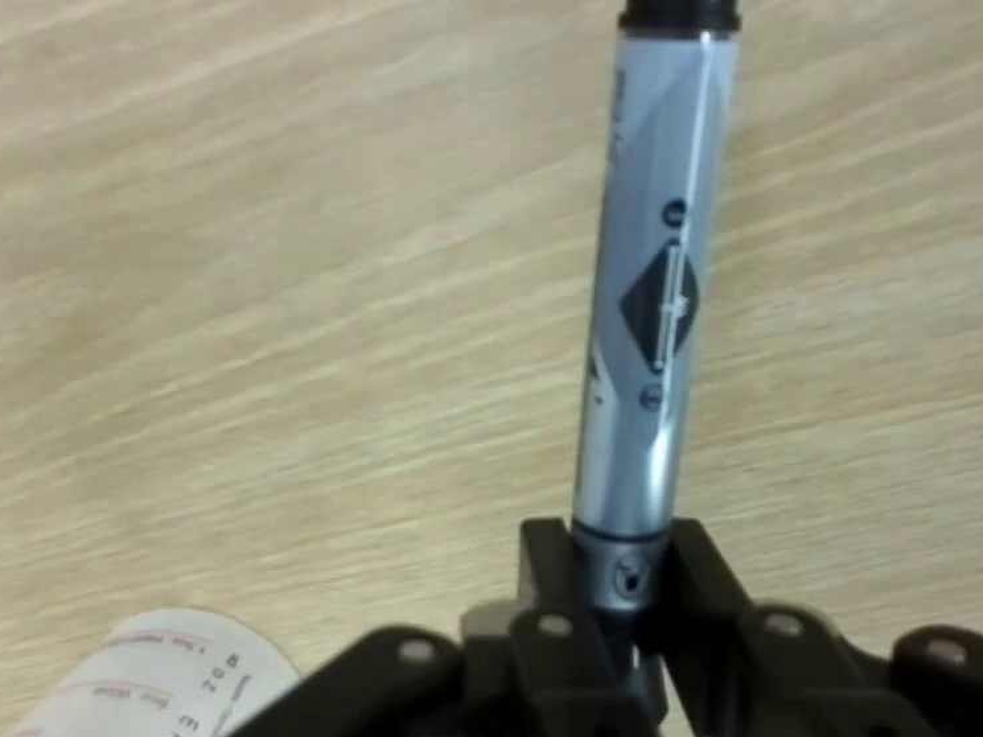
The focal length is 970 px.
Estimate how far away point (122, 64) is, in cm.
21.3
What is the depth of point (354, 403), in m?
0.241
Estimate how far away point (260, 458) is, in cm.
25.2
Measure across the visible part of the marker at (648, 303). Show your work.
True size ≈ 1.5 cm
Endpoints: (594, 298), (698, 308)
Apparent size = √((698 − 594)² + (308 − 298)²) = 104 px
